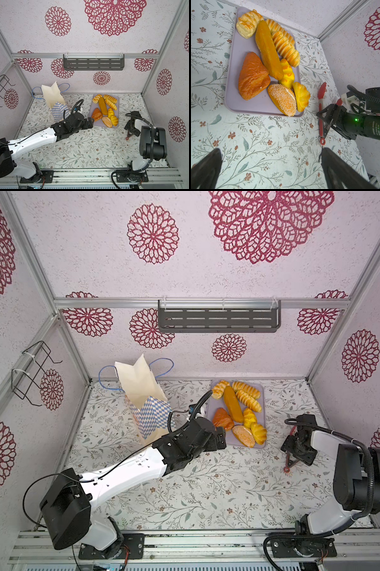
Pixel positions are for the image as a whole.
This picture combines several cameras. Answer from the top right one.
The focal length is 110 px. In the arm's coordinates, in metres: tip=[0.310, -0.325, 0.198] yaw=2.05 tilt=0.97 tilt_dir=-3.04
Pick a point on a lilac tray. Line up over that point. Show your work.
Lilac tray: at (256, 104)
Going straight down, the gripper lands at: (232, 147)
Error right in the picture ≈ 0.053 m
Error up in the picture ≈ 0.104 m
Picture right, in the arm's axes = (cos(yaw), sin(yaw)) = (cos(2.05), sin(2.05)) = (-0.461, 0.887)
Picture up, in the arm's axes = (-sin(yaw), cos(yaw)) = (-0.887, -0.461)
Move = error right × picture right + error up × picture up = 0.053 × (-0.461, 0.887) + 0.104 × (-0.887, -0.461) = (-0.117, -0.001) m
Goal = tip + move = (0.310, -0.325) + (-0.117, -0.001) = (0.193, -0.326) m
Distance to move = √((-0.117)² + (-0.001)²) = 0.117 m
Lined up already (within 0.02 m)? 0.117 ≥ 0.02, so no
